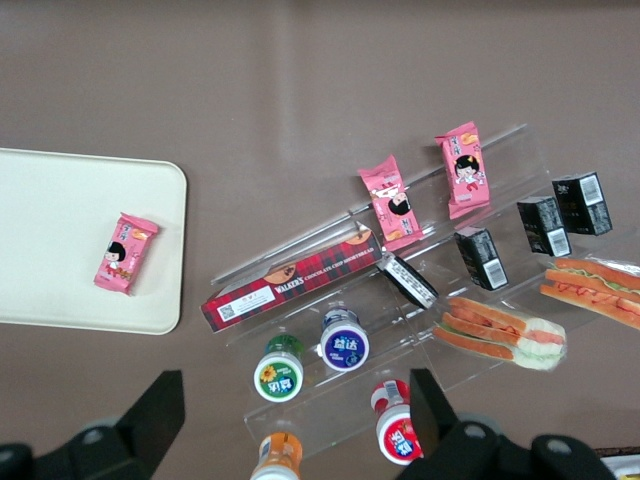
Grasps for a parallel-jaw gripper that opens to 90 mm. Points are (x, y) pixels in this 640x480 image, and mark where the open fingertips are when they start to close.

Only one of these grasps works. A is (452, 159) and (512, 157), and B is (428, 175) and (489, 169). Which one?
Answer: B

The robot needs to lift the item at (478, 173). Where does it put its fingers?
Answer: [[431, 178], [486, 164]]

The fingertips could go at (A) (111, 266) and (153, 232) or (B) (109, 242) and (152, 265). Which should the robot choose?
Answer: B

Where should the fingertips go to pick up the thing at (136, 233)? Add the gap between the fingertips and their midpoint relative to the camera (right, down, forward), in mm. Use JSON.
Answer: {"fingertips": [[106, 240], [158, 259]], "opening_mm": 84, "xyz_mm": [-291, 14, 581]}

